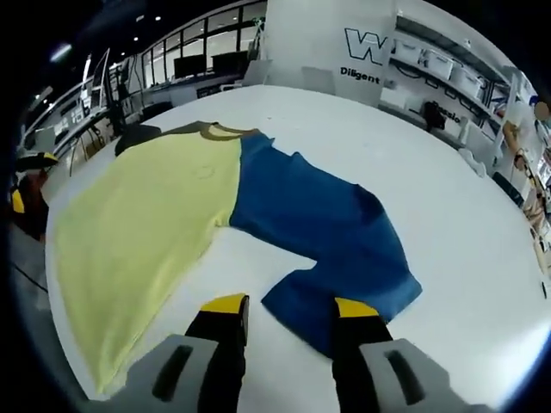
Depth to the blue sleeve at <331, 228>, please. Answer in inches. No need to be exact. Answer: 7in
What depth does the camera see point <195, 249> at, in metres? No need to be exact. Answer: 0.15m
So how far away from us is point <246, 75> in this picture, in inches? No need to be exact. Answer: 65in
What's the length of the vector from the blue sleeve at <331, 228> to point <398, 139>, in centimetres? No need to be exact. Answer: 42cm
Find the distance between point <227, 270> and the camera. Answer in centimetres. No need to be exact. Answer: 14cm
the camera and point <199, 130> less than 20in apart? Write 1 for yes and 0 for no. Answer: 1
